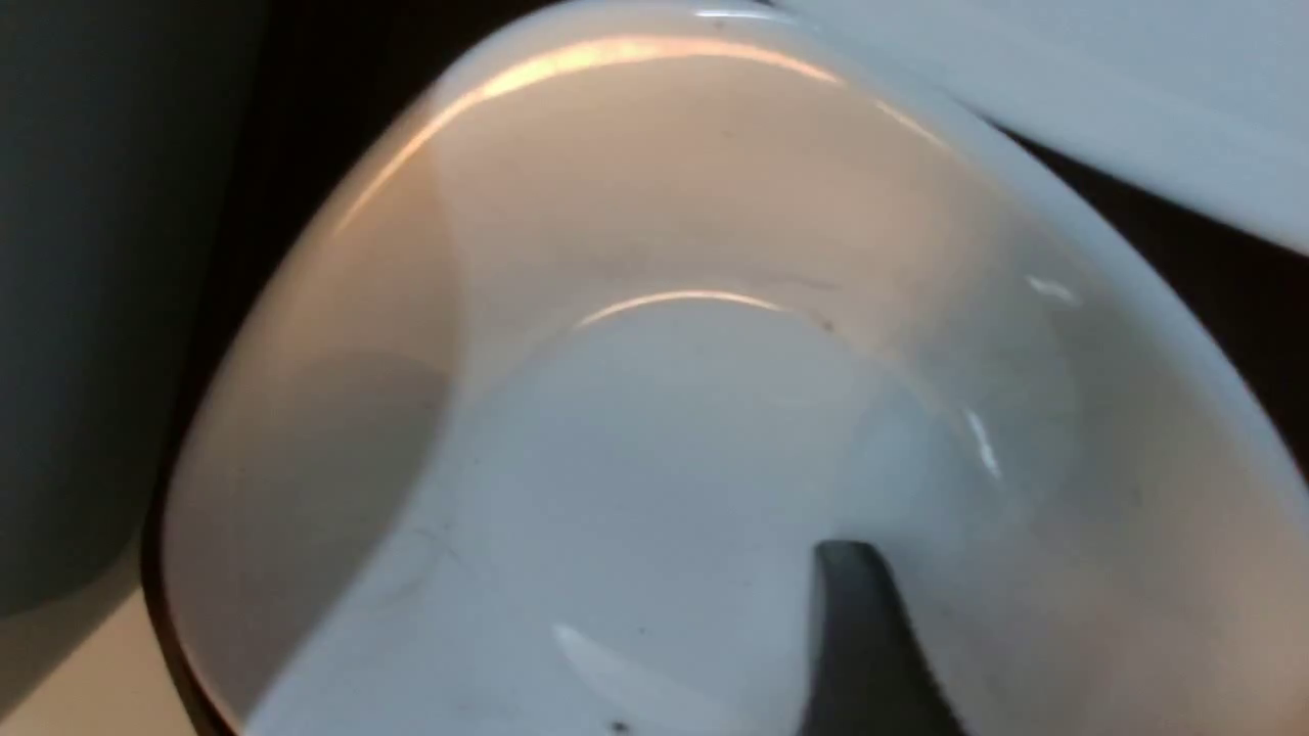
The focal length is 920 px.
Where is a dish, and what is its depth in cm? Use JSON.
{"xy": [655, 408], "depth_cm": 13.6}
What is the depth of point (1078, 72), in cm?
9.8
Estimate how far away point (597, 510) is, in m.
0.142
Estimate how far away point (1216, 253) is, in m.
0.104
